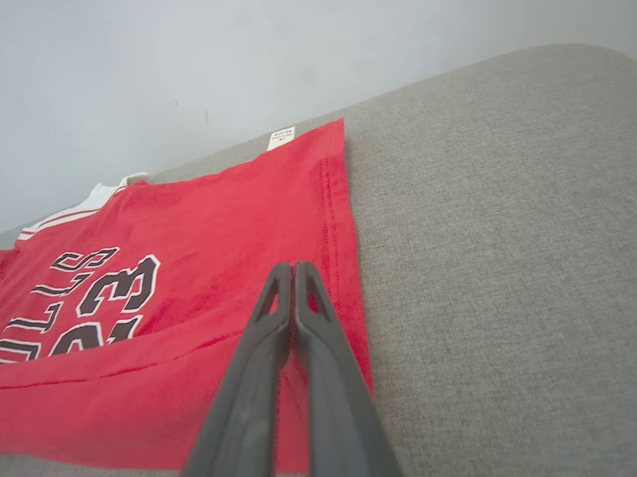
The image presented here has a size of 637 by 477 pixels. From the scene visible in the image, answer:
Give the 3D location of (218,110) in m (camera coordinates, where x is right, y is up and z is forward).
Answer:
(-0.160, 0.204, 0.529)

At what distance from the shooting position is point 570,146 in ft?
0.703

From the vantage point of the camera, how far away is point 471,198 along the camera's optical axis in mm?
205

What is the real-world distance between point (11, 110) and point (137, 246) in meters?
0.490

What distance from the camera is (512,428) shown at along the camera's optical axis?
119 mm

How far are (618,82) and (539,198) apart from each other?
0.159 meters

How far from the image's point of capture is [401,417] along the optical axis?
132 mm

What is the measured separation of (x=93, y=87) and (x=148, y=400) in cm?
55.5

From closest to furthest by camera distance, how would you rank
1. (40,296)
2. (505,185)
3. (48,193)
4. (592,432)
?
(592,432) → (505,185) → (40,296) → (48,193)

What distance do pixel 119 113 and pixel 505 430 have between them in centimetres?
63.4

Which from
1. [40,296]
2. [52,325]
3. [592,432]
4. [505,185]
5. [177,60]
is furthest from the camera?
[177,60]

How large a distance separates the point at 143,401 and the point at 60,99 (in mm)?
588

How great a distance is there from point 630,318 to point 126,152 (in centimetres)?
66.7

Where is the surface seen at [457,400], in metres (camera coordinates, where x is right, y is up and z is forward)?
(0.057, -0.067, 0.131)

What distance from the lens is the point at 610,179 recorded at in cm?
18.7

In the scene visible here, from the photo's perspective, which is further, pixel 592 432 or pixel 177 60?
pixel 177 60

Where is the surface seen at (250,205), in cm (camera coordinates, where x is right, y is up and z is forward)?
(-5.4, 2.6, 25.7)

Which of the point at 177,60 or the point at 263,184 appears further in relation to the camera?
the point at 177,60

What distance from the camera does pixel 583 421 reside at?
0.114 m

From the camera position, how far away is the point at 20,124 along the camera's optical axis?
1.746 ft

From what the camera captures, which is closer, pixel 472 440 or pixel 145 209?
pixel 472 440

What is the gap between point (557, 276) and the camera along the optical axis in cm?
15.5

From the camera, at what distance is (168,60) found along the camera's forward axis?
0.483 metres
